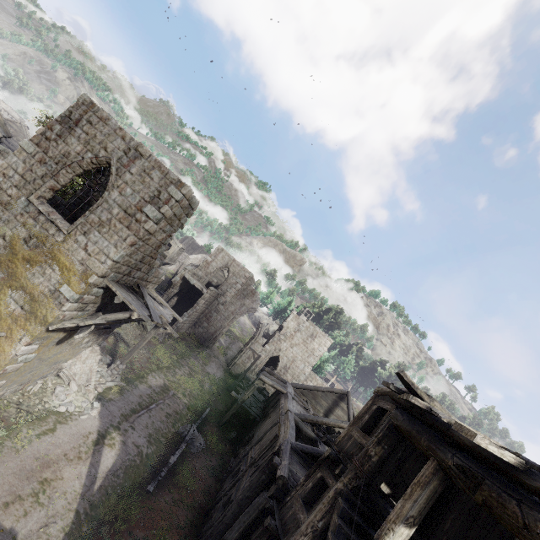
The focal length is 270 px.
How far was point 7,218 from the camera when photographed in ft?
33.4

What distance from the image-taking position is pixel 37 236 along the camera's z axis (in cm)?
1015

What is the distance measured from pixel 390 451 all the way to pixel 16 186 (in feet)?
51.5

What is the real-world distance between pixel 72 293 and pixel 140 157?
584cm

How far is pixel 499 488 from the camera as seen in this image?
4.16 meters

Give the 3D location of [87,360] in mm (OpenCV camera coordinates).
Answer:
(-9667, 4800, 14289)

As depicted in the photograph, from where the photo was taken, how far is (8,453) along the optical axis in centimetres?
938

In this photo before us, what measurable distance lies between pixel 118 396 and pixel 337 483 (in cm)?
1340

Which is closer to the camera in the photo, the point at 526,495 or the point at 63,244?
the point at 526,495

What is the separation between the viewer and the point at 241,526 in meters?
9.50

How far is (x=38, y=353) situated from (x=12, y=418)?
2579 millimetres

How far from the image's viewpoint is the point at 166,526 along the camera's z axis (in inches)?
453

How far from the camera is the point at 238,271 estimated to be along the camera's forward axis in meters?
34.7

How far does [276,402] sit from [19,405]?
15433 millimetres

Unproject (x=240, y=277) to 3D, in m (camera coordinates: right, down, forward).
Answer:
(-3.83, 0.92, 34.56)

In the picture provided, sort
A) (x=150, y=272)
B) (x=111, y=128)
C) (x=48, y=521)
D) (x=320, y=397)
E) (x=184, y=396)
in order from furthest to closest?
(x=320, y=397)
(x=184, y=396)
(x=150, y=272)
(x=111, y=128)
(x=48, y=521)

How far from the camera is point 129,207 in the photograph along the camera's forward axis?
34.6 ft

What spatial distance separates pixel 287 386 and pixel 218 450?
7.40m

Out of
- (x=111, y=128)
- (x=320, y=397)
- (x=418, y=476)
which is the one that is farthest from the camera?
(x=320, y=397)

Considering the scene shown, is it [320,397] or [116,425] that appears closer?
[116,425]

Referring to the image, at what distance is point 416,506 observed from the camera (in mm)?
5199

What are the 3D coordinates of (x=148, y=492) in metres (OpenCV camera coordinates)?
(-5.46, 9.95, 12.09)

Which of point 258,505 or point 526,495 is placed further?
point 258,505
